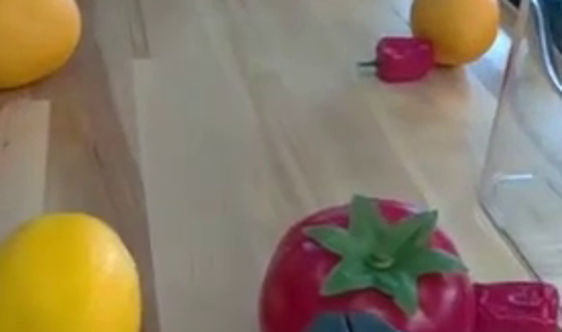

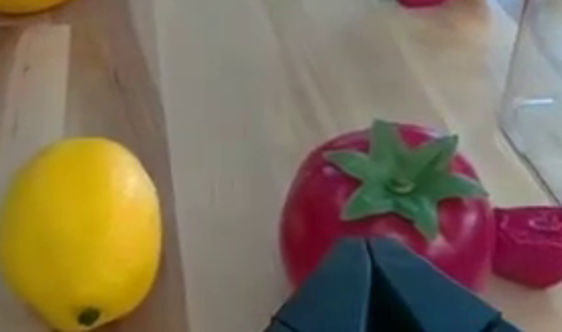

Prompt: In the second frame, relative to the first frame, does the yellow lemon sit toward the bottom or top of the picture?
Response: top

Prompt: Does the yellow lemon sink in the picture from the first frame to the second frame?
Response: no

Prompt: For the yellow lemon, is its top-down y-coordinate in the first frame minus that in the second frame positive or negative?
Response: positive

